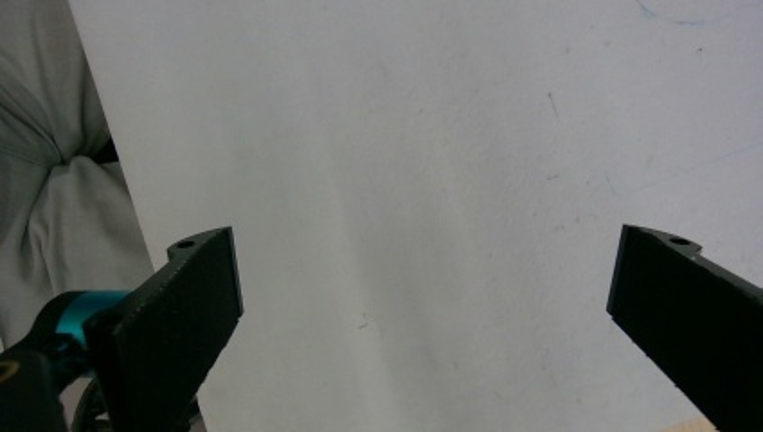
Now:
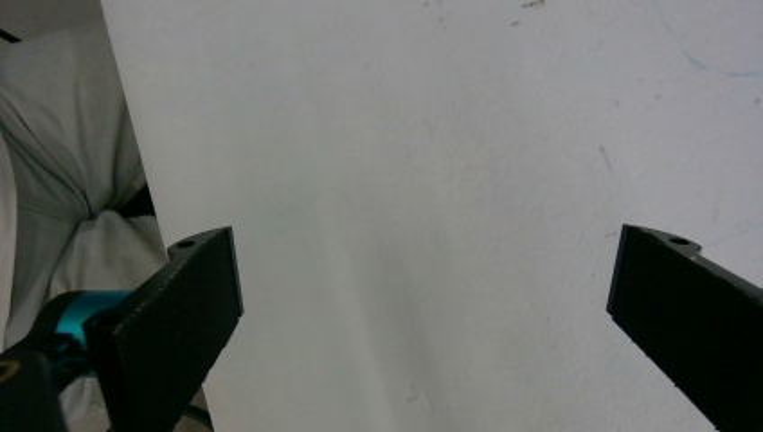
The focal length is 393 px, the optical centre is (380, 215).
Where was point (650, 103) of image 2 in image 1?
[600, 50]
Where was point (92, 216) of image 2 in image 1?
[64, 162]
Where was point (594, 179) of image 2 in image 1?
[541, 123]
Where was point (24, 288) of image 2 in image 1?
[0, 229]
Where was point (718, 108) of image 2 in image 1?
[663, 56]
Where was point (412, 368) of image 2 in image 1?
[364, 297]
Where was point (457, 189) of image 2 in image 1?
[411, 132]
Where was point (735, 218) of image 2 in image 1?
[666, 163]
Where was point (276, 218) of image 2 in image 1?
[237, 159]
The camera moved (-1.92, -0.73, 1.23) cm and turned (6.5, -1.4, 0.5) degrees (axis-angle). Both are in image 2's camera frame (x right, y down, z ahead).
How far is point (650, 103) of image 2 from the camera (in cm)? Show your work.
In image 1: (600, 50)
Lens distortion: small
Without the rotation = (600, 50) rotated by (-6.5, 1.4, -0.5) degrees = (602, 97)
Disparity in x = 602 − 650 = -48 px
Pixels from centre = 602 − 380 = 222 px
Depth = (focal length × move right − pixels from centre × move ahead) / disparity = (393 × (-1.92) − 222 × 1.23) / (-48) = (-754.56 − 273.06) / (-48) = -1027.62 / (-48) = 21.4 cm
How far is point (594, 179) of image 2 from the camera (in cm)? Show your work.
In image 1: (541, 123)
Lens distortion: small
Without the rotation = (541, 123) rotated by (-6.5, 1.4, -0.5) degrees = (548, 167)
Disparity in x = 548 − 594 = -46 px
Pixels from centre = 548 − 380 = 168 px
Depth = (focal length × move right − pixels from centre × move ahead) / disparity = (393 × (-1.92) − 168 × 1.23) / (-46) = (-754.56 − 206.64) / (-46) = -961.2 / (-46) = 20.9 cm
